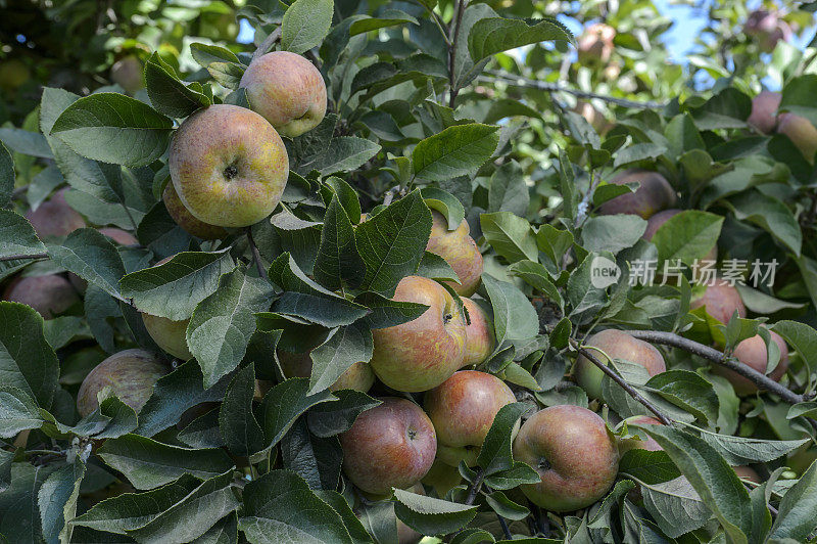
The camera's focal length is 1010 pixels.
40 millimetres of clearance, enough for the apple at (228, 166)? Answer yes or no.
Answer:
No
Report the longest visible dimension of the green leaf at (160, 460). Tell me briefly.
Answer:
73 millimetres, roughly.
